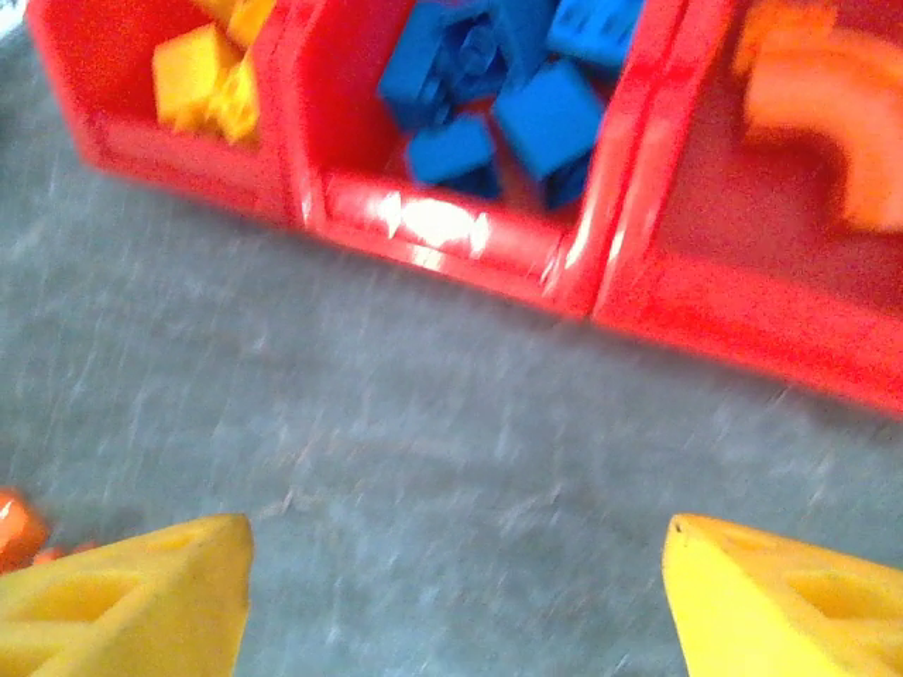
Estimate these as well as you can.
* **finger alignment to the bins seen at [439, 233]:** left: 0.7 cm and up: 1.9 cm
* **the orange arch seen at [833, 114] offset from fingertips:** right: 13.0 cm, up: 5.8 cm and forward: 13.5 cm
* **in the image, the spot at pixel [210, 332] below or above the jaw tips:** above
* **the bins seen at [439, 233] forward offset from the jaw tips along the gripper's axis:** 12.3 cm
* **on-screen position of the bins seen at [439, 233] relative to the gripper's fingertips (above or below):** above
